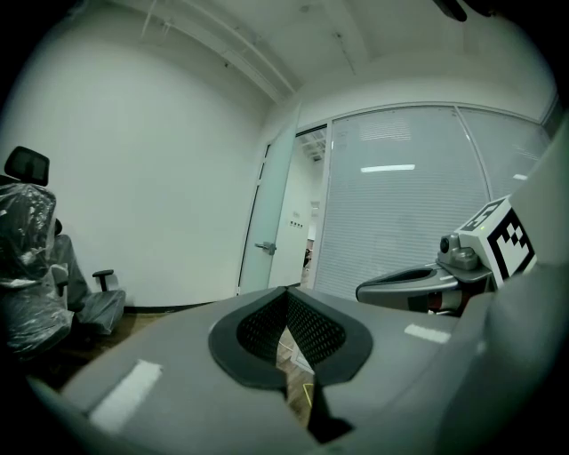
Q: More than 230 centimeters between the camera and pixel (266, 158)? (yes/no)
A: no
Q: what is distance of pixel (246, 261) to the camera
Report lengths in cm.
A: Looks like 145.1 centimeters.
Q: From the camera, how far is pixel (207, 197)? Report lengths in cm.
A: Pixel (207, 197) sits about 126.0 centimeters away.
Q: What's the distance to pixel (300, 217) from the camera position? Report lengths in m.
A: Approximately 1.487 meters.
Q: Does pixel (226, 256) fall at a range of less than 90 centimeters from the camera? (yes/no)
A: no
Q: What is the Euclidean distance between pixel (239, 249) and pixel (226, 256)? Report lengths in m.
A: Around 0.178 meters.
